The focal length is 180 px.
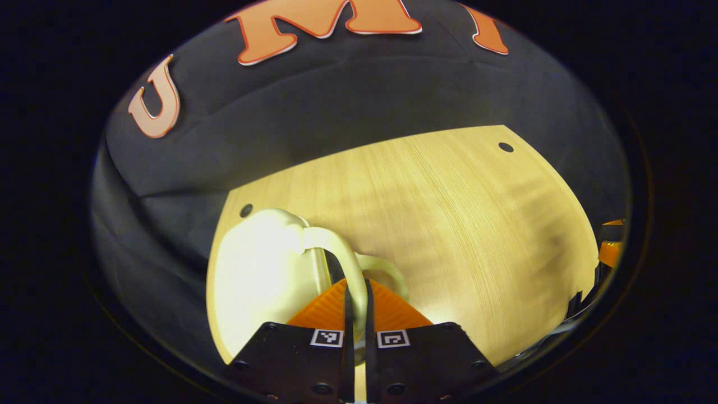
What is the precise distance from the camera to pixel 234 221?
50.2 centimetres

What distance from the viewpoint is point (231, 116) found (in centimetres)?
26.9

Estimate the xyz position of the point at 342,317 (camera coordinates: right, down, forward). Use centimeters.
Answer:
(-0.9, 7.6, 8.8)

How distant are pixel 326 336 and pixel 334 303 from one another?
0.134 feet

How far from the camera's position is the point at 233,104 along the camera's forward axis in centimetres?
24.0

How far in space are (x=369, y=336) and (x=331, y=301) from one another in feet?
0.150

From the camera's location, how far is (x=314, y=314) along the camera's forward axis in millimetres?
90

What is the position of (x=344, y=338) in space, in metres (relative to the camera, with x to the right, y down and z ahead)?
(-0.007, 0.074, 0.065)

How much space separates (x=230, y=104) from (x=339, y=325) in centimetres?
42.9

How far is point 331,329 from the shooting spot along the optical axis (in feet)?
0.247

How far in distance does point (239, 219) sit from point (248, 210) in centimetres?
4.9

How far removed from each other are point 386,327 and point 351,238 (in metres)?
0.251

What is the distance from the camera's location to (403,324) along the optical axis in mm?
79

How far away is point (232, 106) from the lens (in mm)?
246

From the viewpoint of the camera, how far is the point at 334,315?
0.295 ft

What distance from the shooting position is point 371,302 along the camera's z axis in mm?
107

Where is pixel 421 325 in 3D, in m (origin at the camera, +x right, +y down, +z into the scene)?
(0.036, 0.077, 0.076)
